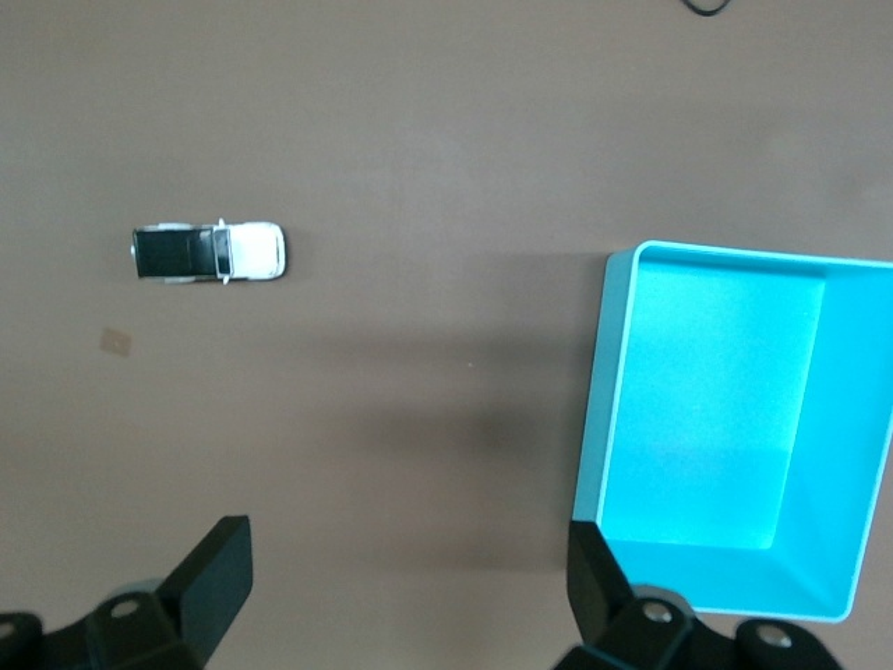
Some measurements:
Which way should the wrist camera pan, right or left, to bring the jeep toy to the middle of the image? left
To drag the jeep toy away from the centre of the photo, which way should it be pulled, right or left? left
